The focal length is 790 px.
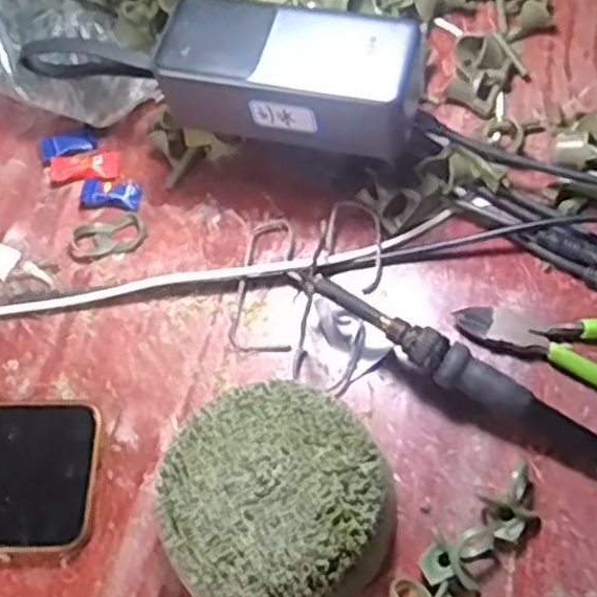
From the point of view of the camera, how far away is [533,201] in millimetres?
439

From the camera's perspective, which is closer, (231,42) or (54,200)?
(231,42)

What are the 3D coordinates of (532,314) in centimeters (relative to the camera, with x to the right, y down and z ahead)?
(12.3, 0.9, 41.4)

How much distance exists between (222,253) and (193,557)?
0.578 feet

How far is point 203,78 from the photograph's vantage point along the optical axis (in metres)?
0.39

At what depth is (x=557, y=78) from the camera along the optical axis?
48.1 cm

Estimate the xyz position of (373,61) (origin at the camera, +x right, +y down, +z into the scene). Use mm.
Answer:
(37, -116, 386)

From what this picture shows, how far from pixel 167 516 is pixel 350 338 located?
0.434ft

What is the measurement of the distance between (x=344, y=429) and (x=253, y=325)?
0.10m

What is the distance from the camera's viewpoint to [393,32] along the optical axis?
0.39 metres

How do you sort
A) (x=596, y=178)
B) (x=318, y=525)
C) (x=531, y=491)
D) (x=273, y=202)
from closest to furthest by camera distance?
(x=318, y=525) → (x=531, y=491) → (x=596, y=178) → (x=273, y=202)

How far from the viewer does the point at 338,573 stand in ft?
1.11

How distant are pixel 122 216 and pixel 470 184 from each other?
0.20m

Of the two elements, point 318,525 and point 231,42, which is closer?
point 318,525

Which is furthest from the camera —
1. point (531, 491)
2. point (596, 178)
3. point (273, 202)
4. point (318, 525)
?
point (273, 202)

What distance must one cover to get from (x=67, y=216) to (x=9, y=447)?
0.14 m

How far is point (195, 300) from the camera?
1.463ft

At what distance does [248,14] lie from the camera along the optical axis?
40.2cm

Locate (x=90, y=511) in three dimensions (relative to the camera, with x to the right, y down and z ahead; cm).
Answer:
(-10.4, 10.7, 40.1)

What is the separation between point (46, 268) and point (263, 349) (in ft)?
0.46

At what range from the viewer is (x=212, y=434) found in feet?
1.20

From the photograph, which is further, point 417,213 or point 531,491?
point 417,213

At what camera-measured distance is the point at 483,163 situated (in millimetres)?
438
